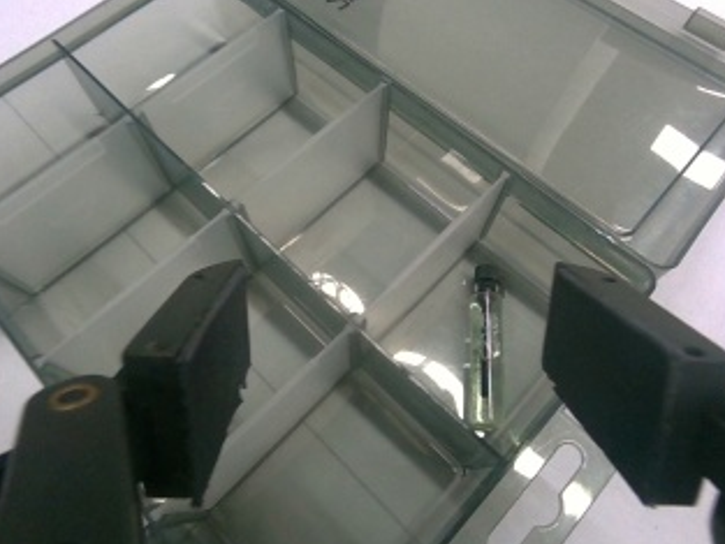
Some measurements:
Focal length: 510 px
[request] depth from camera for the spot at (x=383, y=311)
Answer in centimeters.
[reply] 14.2 centimeters
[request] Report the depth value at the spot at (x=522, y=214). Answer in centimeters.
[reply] 18.4 centimeters
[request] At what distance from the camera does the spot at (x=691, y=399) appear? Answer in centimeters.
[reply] 6.6 centimeters
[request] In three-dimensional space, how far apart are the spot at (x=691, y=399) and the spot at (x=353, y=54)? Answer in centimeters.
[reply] 13.8 centimeters
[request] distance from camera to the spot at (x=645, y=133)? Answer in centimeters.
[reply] 19.9 centimeters
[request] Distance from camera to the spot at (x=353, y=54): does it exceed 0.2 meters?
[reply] nope
